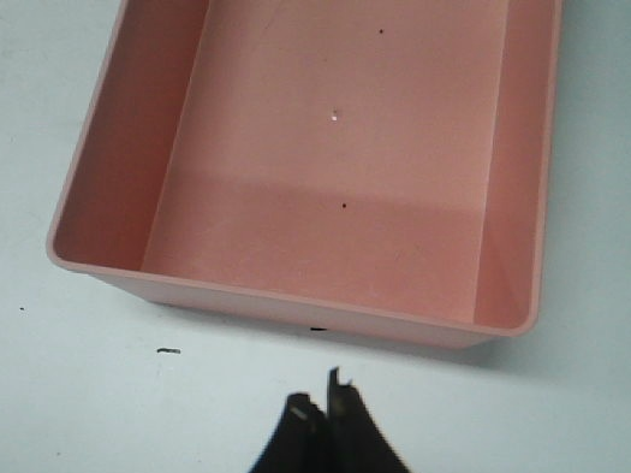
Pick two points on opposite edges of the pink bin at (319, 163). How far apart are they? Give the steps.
Real size ≈ 23.5 cm
Edge pixels: (80, 140), (546, 177)
Apparent size = sqrt((546 - 80)^2 + (177 - 140)^2) = 467 px
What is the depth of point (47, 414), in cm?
37.2
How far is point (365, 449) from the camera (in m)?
0.089
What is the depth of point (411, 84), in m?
0.418
